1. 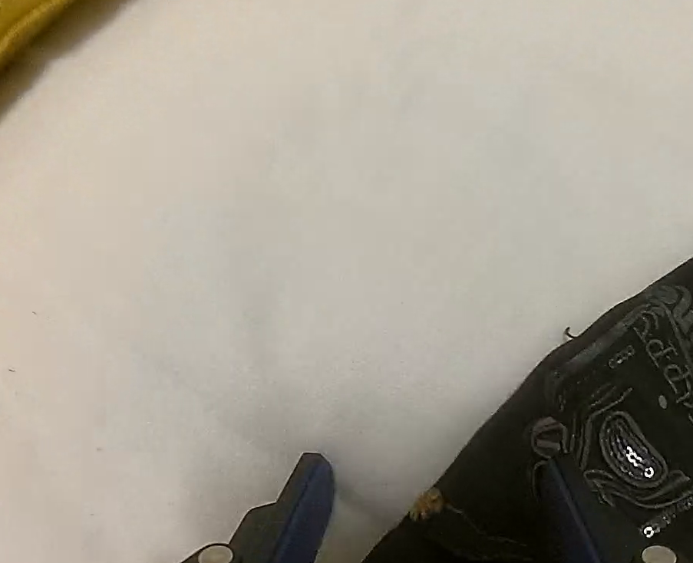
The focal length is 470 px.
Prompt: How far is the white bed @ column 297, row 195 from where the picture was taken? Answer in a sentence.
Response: By my estimate, the white bed @ column 297, row 195 is 13.7 centimeters from the camera.

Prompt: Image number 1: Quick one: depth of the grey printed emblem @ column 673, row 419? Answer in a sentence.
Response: The estimated depth of the grey printed emblem @ column 673, row 419 from the camera is 10.2 centimeters.

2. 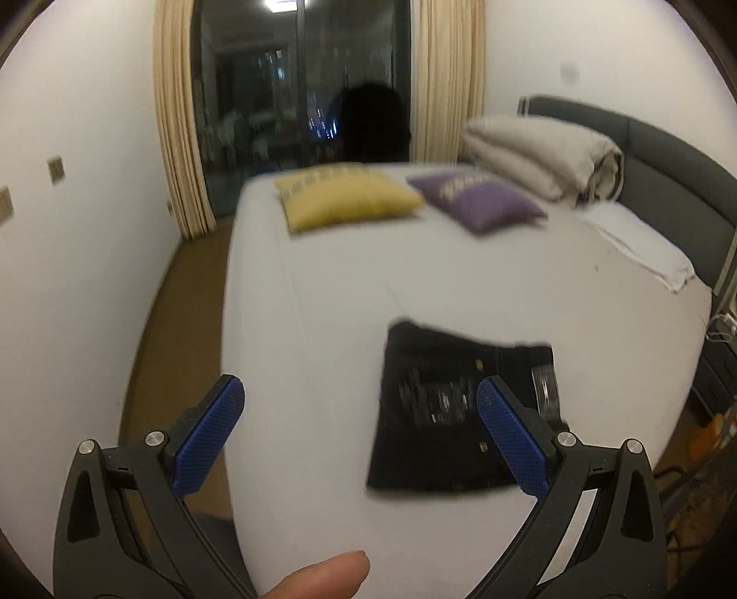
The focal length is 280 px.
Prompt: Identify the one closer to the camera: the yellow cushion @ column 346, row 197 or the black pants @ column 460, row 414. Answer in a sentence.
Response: Between the yellow cushion @ column 346, row 197 and the black pants @ column 460, row 414, the lens is nearest to the black pants.

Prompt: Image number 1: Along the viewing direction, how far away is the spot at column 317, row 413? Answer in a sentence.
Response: The distance from the camera to the spot at column 317, row 413 is 11.2 centimeters.

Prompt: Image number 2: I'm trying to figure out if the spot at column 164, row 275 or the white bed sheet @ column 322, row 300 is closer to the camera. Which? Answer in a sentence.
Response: In the depth comparison of the spot at column 164, row 275 and the white bed sheet @ column 322, row 300, the closer one is the white bed sheet @ column 322, row 300.

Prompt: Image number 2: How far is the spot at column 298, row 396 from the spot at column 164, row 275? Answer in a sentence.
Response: The estimated distance from the spot at column 164, row 275 to the spot at column 298, row 396 is 190.8 centimeters.

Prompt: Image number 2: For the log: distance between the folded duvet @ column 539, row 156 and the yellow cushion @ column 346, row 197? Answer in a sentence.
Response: Measured point to point, the folded duvet @ column 539, row 156 and the yellow cushion @ column 346, row 197 are 113.3 centimeters apart.

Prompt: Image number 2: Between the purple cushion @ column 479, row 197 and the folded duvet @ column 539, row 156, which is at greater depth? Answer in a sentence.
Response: Depth comparison of the purple cushion @ column 479, row 197 and the folded duvet @ column 539, row 156: the farther is the folded duvet.

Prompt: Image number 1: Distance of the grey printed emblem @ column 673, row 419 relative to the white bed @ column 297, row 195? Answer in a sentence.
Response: Between the white bed @ column 297, row 195 and the grey printed emblem @ column 673, row 419, the distance is 12.5 centimeters.

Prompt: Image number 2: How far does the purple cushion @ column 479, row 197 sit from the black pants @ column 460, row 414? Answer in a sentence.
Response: The vector from the black pants @ column 460, row 414 to the purple cushion @ column 479, row 197 has a length of 72.5 centimeters.

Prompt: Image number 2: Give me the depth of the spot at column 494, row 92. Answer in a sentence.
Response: The spot at column 494, row 92 appears at a camera distance of 194.7 centimeters.

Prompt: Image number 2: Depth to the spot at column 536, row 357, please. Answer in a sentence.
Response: The camera is separated from the spot at column 536, row 357 by 35.7 centimeters.

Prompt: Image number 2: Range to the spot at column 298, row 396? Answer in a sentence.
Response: The image puts the spot at column 298, row 396 at a depth of 37.7 centimeters.

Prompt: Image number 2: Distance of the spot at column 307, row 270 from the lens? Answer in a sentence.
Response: In camera coordinates, the spot at column 307, row 270 has a depth of 63.0 centimeters.

